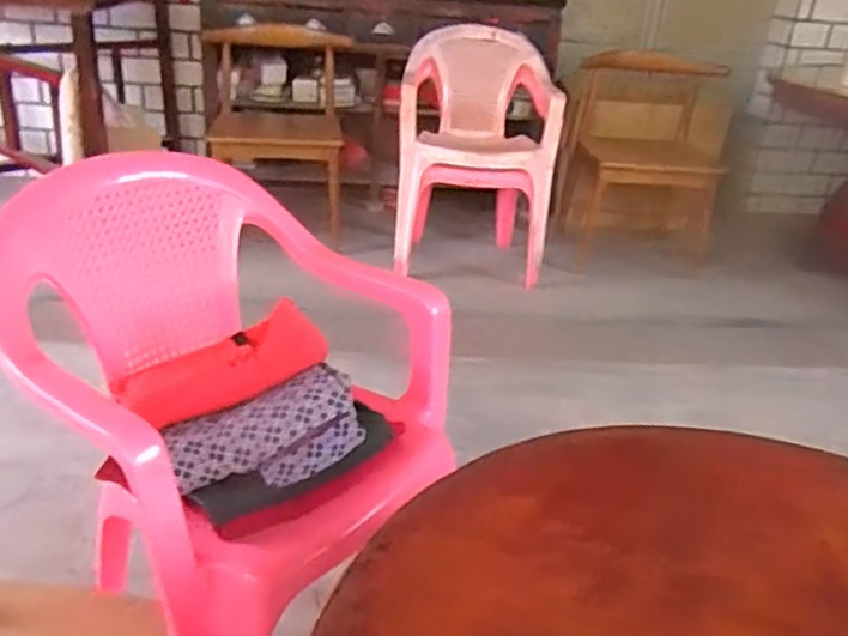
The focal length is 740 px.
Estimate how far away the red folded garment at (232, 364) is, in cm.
95.3
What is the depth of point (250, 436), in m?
0.846
